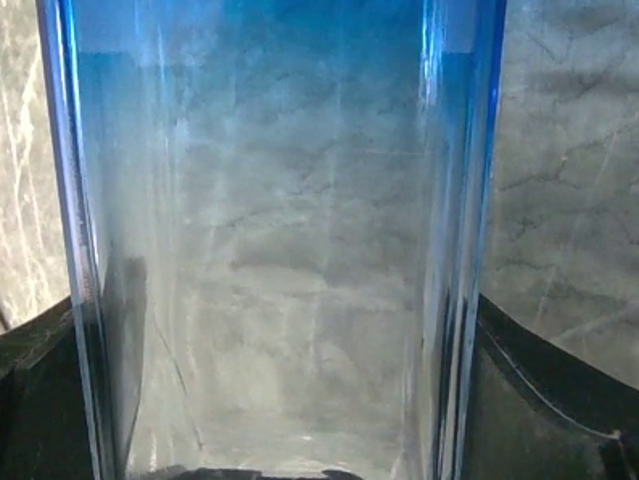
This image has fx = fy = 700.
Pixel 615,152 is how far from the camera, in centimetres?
~13.0 centimetres.
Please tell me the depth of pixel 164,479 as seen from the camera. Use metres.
~0.120 metres.
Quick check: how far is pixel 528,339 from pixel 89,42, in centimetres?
~7.5 centimetres.
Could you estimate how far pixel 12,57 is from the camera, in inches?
~13.7 inches.
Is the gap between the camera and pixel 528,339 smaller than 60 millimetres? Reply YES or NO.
NO.
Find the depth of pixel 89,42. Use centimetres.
~9.6 centimetres.
